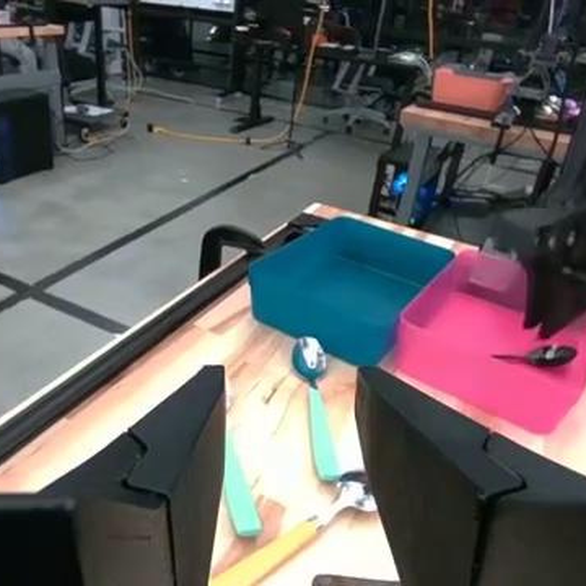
> How far should you strafe to line up with the teal handle at [326, 463]?
right by 6.1 cm
> In the approach direction, what's the distance between the fingertips and the teal handle at [326, 463]?
28.5 cm
> wrist camera vertical offset from the gripper's centerline to the teal handle at [326, 463]
down by 23.6 cm
